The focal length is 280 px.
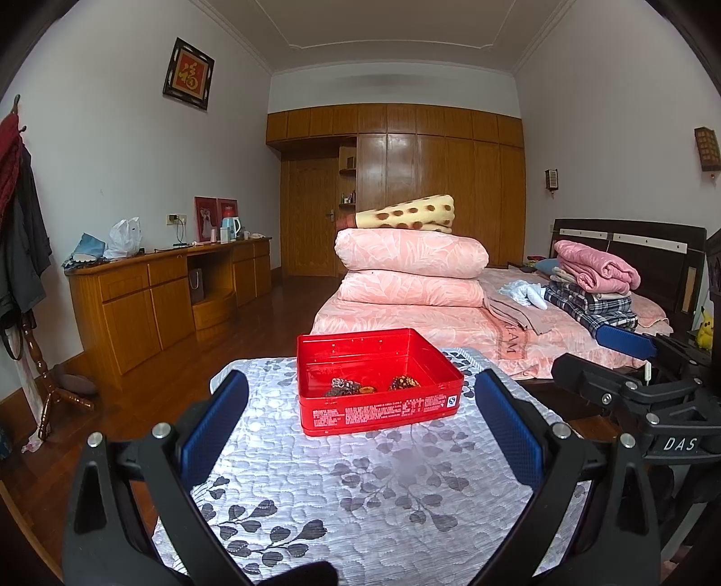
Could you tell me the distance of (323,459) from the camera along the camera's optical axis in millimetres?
309

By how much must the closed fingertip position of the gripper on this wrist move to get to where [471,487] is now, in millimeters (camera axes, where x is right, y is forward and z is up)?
(128, 121, -191)

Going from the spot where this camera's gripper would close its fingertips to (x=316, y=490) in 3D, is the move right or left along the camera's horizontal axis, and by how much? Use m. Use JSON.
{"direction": "left", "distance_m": 0.052}

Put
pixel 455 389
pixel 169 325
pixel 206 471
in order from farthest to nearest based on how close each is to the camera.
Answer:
pixel 169 325 → pixel 455 389 → pixel 206 471

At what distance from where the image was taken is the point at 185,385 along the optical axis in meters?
1.178

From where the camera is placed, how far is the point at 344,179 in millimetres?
3699

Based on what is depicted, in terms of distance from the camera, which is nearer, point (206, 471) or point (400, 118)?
point (206, 471)

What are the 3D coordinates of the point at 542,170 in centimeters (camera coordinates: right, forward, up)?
(218.4, 259.3, 152.6)

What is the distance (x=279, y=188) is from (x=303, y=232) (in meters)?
0.852

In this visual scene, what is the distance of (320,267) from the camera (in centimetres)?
423.2

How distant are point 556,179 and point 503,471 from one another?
3180mm

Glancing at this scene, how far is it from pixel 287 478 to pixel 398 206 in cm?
112.5

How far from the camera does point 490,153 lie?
121.04 inches

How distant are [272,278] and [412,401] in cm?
367.5

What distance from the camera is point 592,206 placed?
5.712 ft

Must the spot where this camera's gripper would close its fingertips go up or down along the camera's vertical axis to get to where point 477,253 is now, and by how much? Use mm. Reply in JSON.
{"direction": "up", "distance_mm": 214}

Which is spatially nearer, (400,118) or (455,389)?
(455,389)

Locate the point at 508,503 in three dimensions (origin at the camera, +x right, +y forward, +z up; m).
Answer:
(0.165, 0.215, -0.234)

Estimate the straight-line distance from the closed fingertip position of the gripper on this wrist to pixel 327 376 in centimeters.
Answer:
41.4

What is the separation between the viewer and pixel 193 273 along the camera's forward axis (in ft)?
5.738

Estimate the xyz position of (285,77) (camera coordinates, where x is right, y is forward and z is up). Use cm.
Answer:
(-117.9, 312.6, 333.6)

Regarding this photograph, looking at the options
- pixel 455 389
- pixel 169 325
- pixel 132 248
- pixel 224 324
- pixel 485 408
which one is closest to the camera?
pixel 485 408

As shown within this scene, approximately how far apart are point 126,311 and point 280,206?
3402 mm

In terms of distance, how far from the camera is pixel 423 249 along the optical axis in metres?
1.092

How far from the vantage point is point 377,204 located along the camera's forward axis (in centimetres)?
346.1

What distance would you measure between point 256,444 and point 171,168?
2471 mm

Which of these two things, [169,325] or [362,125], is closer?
[169,325]
